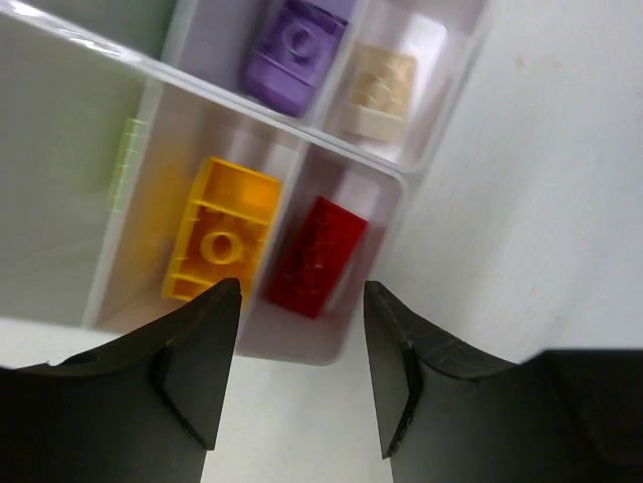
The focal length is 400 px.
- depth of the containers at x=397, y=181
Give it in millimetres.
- 168 mm
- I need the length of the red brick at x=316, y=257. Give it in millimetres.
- 64 mm
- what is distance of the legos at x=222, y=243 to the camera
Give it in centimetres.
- 15.7 cm
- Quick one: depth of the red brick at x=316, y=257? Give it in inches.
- 8.5 in
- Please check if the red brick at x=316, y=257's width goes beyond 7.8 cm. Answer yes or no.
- No
